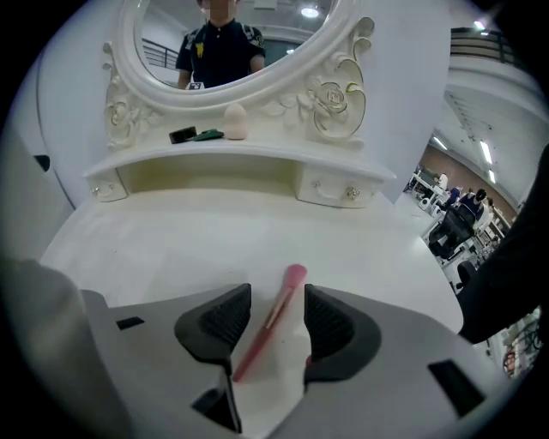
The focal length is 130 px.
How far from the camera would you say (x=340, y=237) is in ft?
0.59

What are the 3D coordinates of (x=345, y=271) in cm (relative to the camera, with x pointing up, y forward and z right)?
(-6.0, 14.1, 8.1)

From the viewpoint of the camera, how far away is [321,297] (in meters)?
0.07

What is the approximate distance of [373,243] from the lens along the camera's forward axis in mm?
177

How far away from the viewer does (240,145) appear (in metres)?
0.16

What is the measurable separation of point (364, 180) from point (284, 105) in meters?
0.21

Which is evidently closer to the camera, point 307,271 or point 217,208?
point 307,271

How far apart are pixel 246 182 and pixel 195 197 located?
10.8 cm

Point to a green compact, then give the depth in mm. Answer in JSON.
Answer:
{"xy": [207, 135], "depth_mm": 172}

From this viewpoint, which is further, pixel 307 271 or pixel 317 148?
pixel 317 148

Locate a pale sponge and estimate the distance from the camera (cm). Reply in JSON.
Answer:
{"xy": [236, 123], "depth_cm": 16.4}

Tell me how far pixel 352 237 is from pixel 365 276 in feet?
0.21

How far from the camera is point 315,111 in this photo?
209 mm

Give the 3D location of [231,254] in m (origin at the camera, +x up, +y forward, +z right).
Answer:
(-0.038, 0.143, -0.055)

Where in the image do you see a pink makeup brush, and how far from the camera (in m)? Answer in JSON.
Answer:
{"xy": [293, 277], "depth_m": 0.124}

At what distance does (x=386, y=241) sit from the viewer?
0.18 metres

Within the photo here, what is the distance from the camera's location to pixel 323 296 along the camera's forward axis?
0.250 ft

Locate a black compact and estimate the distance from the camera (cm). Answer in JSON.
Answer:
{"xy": [182, 135], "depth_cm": 16.3}

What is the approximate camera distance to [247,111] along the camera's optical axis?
0.21 meters

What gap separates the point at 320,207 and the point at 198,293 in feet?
0.73

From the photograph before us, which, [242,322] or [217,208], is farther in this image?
[217,208]
